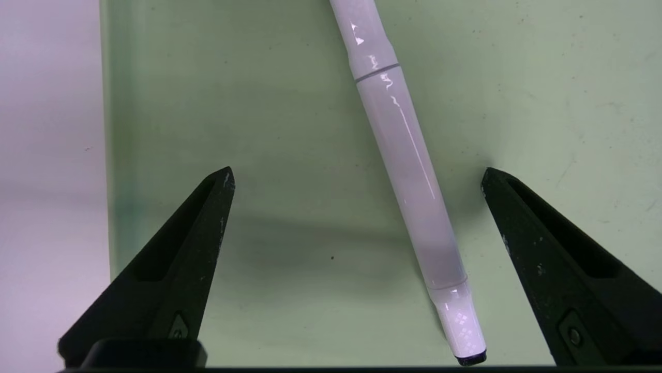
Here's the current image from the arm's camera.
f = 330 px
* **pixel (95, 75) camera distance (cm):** 13.2
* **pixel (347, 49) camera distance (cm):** 11.4
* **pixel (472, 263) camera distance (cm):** 13.3
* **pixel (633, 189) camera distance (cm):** 12.2
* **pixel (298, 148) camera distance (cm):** 12.9
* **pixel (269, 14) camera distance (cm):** 12.0
